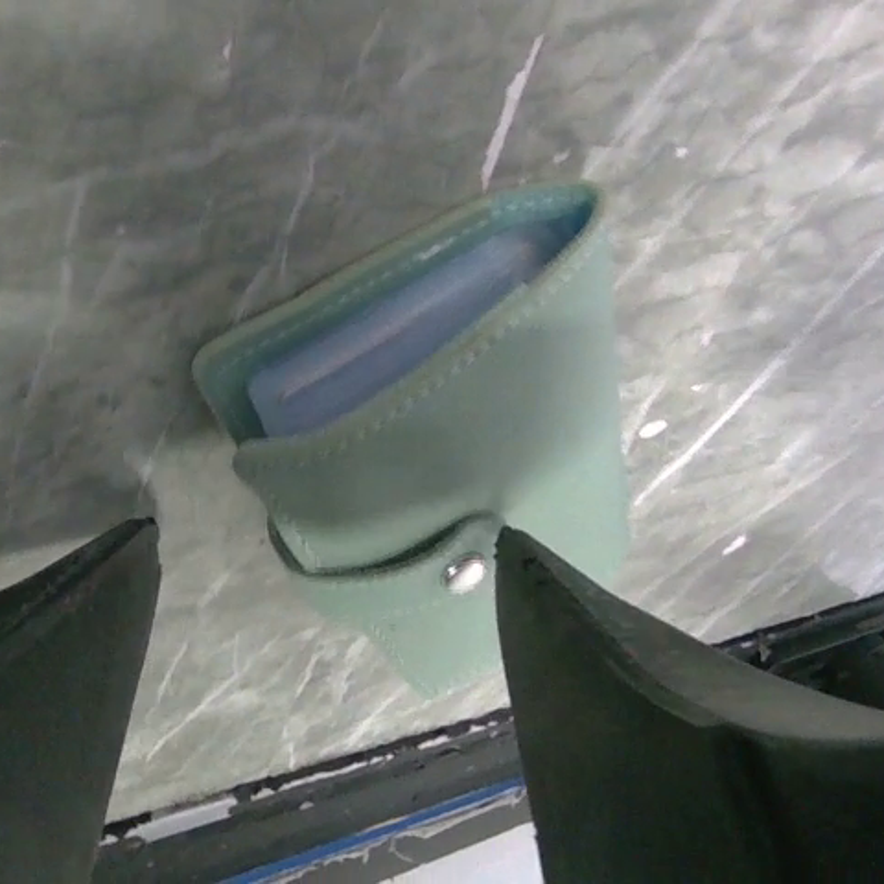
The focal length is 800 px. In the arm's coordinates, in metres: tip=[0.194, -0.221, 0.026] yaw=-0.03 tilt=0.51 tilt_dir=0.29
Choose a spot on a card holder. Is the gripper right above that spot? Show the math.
Card holder: at (431, 367)
Where the gripper would land: (324, 540)
Error right in the picture ≈ 0.015 m
Error up in the picture ≈ 0.040 m
Picture right, in the arm's axes = (cos(yaw), sin(yaw)) = (cos(-0.03), sin(-0.03)) = (1.000, -0.030)
Picture up, in the arm's axes = (-sin(yaw), cos(yaw)) = (0.030, 1.000)
Move = error right × picture right + error up × picture up = 0.015 × (1.000, -0.030) + 0.040 × (0.030, 1.000) = (0.016, 0.040) m
Target = tip + move = (0.194, -0.221) + (0.016, 0.040) = (0.210, -0.181) m
Distance to move = √(0.016² + 0.040²) = 0.043 m
Lined up (within 0.02 m)? 0.043 ≥ 0.02, so no
